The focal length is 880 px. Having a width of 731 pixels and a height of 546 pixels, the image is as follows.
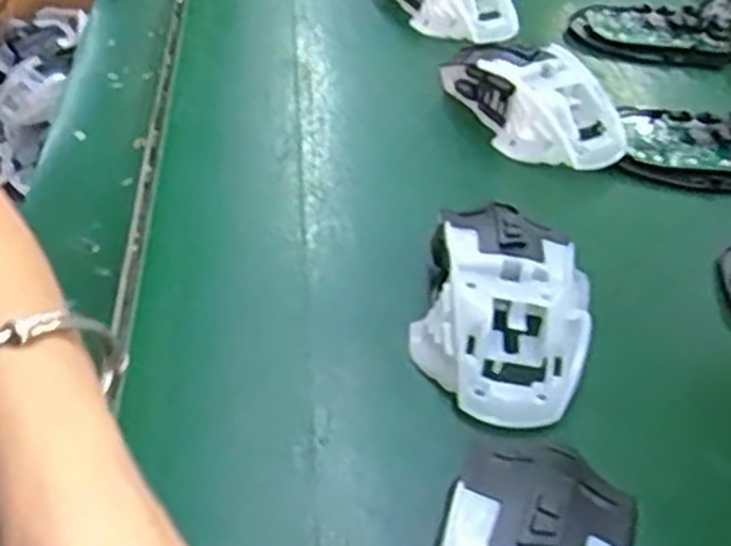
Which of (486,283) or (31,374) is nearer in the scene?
(31,374)

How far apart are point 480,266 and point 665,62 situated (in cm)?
28.7

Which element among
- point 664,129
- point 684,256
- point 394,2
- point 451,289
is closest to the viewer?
point 451,289

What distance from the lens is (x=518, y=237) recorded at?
348mm

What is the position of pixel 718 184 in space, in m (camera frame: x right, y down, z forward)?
(0.180, -0.045, 0.453)

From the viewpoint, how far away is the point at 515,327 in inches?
13.23

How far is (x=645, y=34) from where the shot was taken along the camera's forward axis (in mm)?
562

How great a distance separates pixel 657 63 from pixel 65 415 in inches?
18.09

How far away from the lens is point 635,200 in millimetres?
447

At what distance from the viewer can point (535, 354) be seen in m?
0.332

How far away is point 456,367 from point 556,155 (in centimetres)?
16.4

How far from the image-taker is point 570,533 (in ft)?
0.835

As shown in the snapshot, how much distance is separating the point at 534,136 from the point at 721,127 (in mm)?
106

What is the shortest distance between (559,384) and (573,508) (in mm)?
68

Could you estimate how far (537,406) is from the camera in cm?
32.1

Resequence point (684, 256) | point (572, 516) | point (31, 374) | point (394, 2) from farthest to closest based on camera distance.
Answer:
point (394, 2), point (684, 256), point (572, 516), point (31, 374)

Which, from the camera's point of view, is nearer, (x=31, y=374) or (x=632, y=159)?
(x=31, y=374)

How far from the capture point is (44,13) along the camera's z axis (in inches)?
40.47

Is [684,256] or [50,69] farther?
[50,69]

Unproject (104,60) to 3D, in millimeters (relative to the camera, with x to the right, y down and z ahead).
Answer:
(-147, -120, 489)

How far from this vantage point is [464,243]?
0.350 metres

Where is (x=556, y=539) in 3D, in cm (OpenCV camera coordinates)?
(5.3, 7.4, 24.8)
